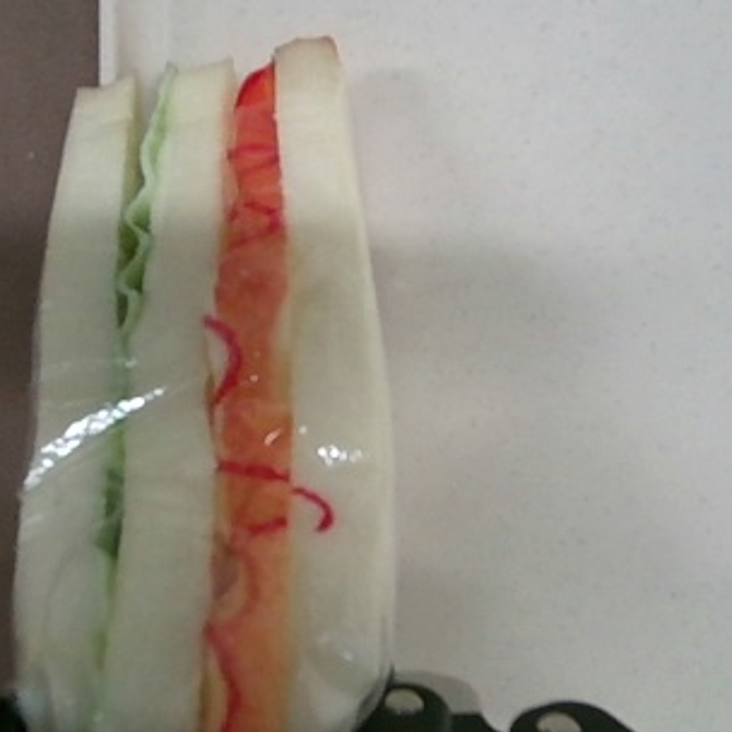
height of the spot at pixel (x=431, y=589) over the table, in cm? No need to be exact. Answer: 0
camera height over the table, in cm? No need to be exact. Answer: 19
